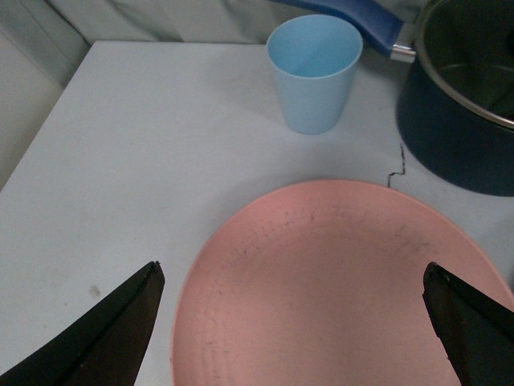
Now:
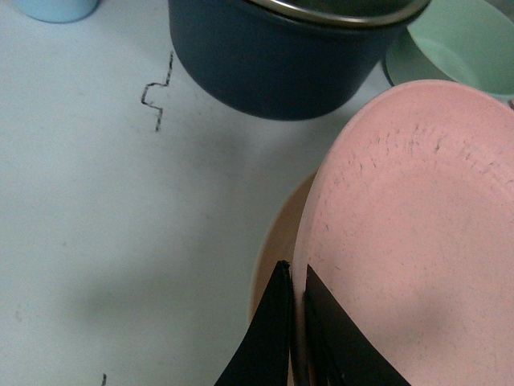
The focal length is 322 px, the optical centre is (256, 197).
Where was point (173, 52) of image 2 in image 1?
[402, 144]
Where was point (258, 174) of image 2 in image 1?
[500, 247]
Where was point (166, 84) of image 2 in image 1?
[403, 173]
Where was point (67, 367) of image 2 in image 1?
out of view
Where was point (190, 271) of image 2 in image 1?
hidden
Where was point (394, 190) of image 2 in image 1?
out of view
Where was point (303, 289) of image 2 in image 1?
on the gripper
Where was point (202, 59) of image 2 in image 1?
[444, 157]
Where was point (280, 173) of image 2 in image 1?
out of view
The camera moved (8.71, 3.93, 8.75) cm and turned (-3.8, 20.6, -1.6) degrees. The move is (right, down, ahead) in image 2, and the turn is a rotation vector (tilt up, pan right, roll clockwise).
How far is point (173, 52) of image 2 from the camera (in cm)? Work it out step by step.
In image 1: (402, 144)
Lens distortion: small
Without the rotation = (402, 144) rotated by (3.8, -20.6, 1.6) degrees = (280, 130)
Parallax in x = 280 - 173 = 107 px
Pixels from centre = 280 - 256 = 24 px
Depth = (focal length * move right - pixels from centre * move ahead) / parallax = (322 * 8.71 - 24 * 8.75) / 107 = (2804.62 - 210) / 107 = 2594.62 / 107 = 24.2 cm
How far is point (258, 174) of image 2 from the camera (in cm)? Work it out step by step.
In image 1: (500, 247)
Lens distortion: small
Without the rotation = (500, 247) rotated by (3.8, -20.6, 1.6) degrees = (350, 223)
Parallax in x = 350 - 258 = 92 px
Pixels from centre = 350 - 256 = 94 px
Depth = (focal length * move right - pixels from centre * move ahead) / parallax = (322 * 8.71 - 94 * 8.75) / 92 = (2804.62 - 822.5) / 92 = 1982.12 / 92 = 21.5 cm
